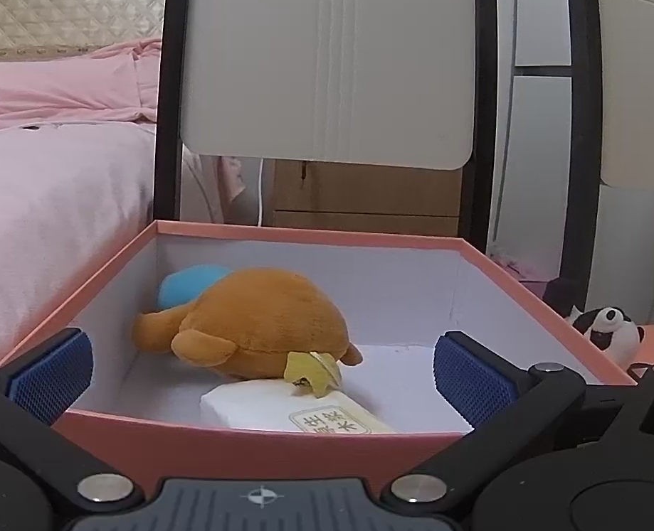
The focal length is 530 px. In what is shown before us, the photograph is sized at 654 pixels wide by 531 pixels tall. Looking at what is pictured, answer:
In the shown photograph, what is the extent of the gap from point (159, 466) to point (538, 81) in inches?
54.41

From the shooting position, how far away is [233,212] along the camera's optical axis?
3.651ft

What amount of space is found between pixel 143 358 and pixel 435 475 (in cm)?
38.3

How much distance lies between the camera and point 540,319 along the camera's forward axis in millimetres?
346

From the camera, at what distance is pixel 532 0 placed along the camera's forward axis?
1.237 metres

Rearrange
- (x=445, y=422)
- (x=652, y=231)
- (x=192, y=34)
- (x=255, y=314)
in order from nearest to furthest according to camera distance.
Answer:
(x=255, y=314), (x=445, y=422), (x=192, y=34), (x=652, y=231)

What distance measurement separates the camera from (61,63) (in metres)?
0.879

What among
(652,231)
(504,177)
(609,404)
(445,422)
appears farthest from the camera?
(504,177)

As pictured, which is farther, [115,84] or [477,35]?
[115,84]

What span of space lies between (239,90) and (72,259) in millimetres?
252

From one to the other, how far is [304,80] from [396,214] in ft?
1.823

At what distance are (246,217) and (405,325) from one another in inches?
24.89

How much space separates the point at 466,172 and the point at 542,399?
0.474m

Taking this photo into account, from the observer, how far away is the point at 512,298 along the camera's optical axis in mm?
398

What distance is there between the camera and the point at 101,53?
107.0cm

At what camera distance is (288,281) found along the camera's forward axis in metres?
0.353

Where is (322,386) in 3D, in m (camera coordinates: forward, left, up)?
(0.320, 0.002, -0.074)

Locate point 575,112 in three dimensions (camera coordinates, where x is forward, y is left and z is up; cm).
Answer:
(54.2, -28.8, 16.4)

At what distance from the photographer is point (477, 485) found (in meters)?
0.067

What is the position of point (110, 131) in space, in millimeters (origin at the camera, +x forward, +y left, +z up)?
(628, 277, 171)

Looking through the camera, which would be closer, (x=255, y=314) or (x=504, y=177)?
(x=255, y=314)

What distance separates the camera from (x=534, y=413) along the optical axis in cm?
8.5

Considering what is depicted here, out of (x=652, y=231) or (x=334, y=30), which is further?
(x=652, y=231)
